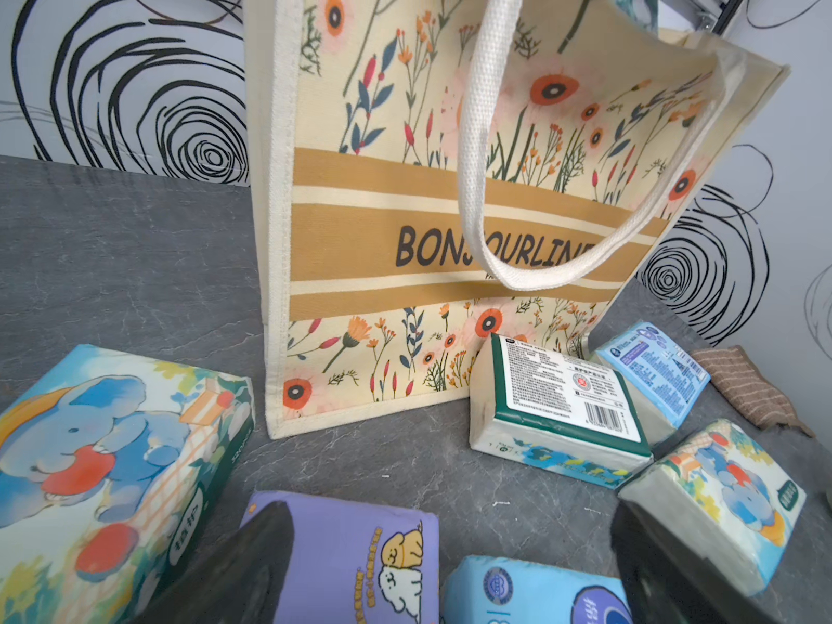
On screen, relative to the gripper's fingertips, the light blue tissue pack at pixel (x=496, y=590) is lower.
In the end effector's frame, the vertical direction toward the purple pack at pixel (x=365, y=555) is down.
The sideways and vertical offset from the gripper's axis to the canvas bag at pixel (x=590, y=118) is 4.0 inches right and 3.7 inches up.
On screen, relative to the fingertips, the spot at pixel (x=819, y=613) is lower.
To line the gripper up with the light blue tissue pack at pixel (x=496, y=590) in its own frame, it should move 0.9 inches right and 4.2 inches down.
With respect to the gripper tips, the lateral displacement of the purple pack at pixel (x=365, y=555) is 1.7 inches left.
